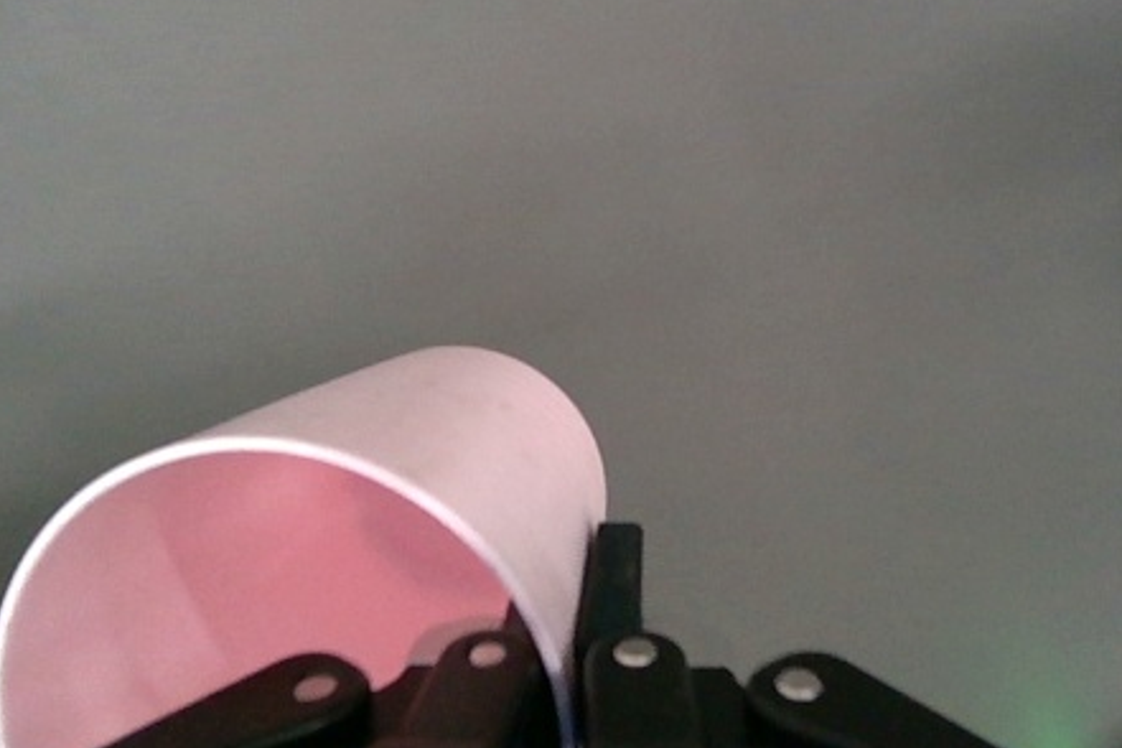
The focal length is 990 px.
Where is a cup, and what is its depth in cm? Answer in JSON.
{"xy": [365, 522], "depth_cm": 20.0}
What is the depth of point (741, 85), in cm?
44.5
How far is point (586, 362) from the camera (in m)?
0.495
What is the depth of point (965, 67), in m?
0.444
